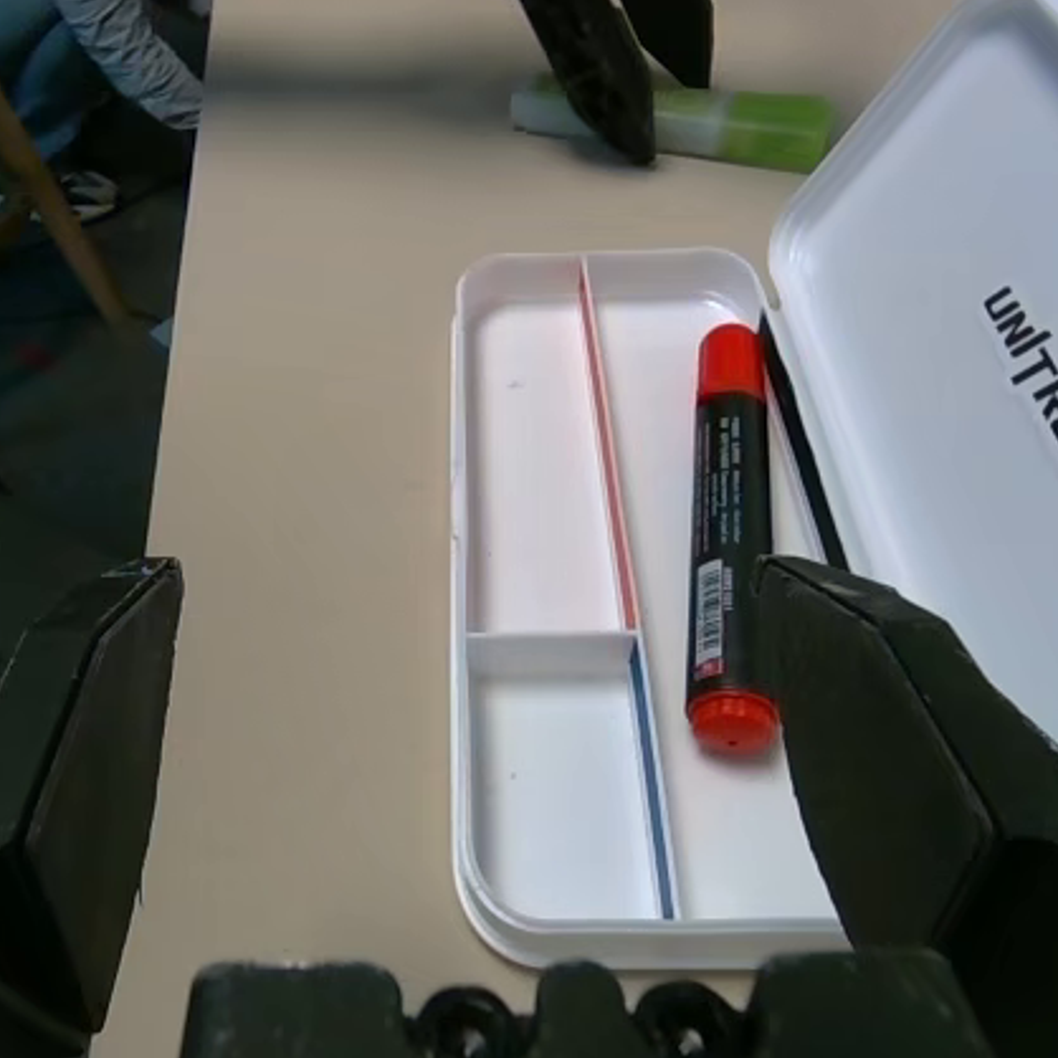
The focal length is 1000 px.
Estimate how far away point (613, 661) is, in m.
0.217
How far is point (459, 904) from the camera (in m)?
0.189
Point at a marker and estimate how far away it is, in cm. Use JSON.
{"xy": [735, 720], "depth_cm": 19.5}
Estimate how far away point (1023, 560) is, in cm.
18.5
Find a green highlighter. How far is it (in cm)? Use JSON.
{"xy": [745, 130], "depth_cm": 34.0}
